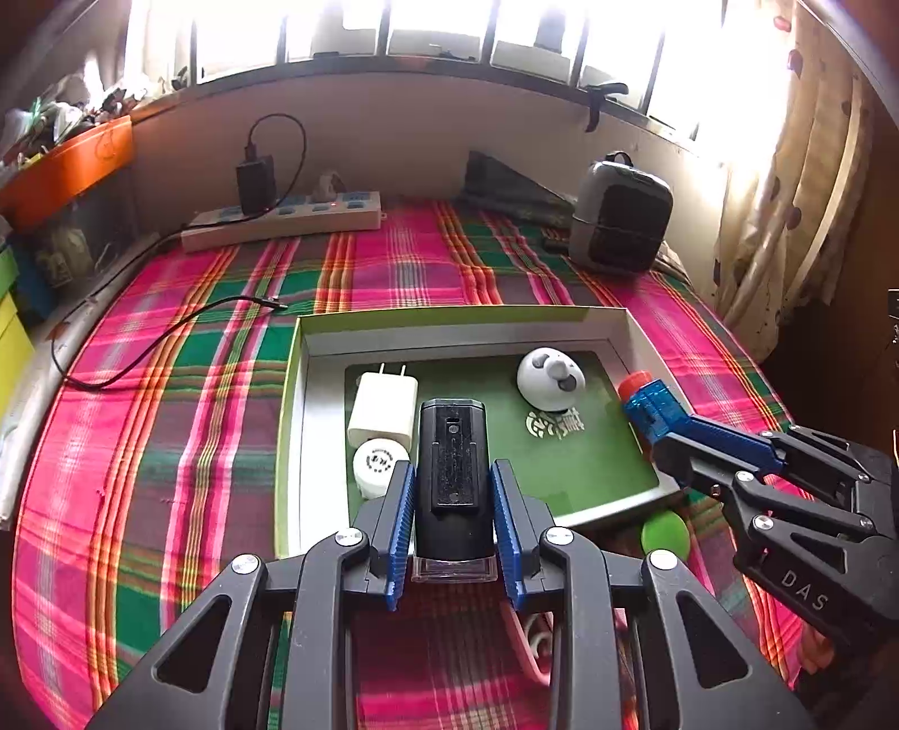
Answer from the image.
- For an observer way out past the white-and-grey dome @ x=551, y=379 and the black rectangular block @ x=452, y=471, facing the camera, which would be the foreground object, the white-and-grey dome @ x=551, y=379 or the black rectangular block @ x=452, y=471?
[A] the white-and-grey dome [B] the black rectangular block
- [A] the white-and-grey dome
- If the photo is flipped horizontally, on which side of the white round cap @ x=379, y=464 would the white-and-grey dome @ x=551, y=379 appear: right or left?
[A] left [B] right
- [A] left
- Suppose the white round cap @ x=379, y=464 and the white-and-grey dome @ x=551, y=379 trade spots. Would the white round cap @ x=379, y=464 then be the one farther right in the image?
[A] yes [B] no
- [A] yes
